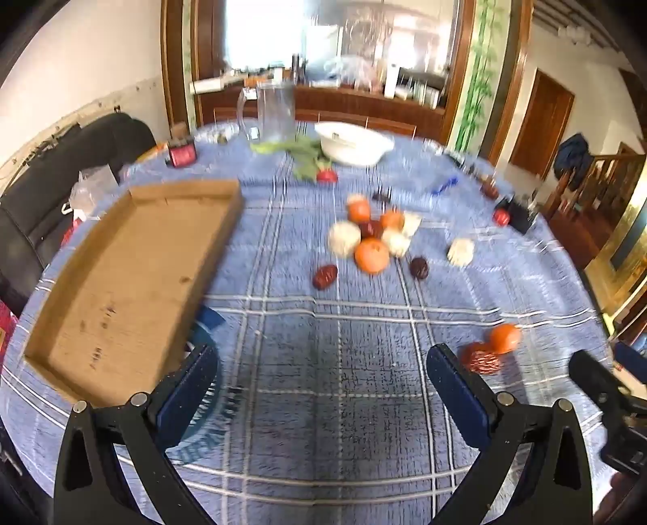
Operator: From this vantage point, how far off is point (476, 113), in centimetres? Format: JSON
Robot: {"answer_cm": 79.8}
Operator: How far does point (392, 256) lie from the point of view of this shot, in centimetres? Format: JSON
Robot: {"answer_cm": 27.7}
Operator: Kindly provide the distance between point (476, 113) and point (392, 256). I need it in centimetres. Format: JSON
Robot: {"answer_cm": 107.5}
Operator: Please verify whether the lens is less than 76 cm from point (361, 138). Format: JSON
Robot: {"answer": true}
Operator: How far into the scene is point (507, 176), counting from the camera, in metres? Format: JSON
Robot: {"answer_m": 2.767}
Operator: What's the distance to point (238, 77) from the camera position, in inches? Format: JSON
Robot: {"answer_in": 34.4}
